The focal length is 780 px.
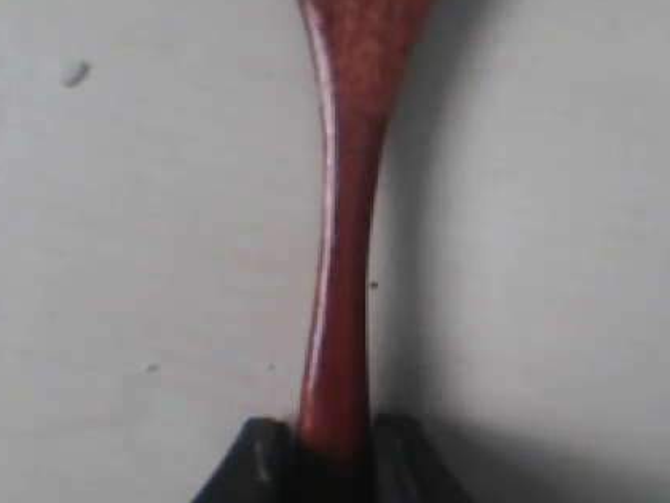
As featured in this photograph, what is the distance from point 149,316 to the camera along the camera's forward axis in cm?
12.4

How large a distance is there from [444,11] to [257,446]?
0.07 metres

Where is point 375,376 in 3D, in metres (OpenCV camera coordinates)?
(0.006, 0.020, 0.123)

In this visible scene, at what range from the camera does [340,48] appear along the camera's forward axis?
109mm

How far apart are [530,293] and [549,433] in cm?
2.2

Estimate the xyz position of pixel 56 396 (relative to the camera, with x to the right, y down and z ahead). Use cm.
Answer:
(-4.4, 2.3, 12.5)

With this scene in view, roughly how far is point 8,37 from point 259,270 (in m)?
0.05

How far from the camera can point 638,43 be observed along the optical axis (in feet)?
0.39

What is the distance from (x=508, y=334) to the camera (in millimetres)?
123

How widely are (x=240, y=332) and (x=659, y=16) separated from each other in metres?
0.08

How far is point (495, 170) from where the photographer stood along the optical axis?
0.399 feet

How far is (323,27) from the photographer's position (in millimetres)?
110

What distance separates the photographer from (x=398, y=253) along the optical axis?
0.12 meters

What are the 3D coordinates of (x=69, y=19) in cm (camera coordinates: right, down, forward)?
(-4.1, -3.6, 12.2)

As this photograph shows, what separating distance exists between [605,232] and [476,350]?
2.7cm

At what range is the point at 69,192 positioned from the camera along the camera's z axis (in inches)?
4.87

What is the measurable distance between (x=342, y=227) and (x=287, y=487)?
0.04 m

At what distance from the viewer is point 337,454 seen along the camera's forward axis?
0.11 meters
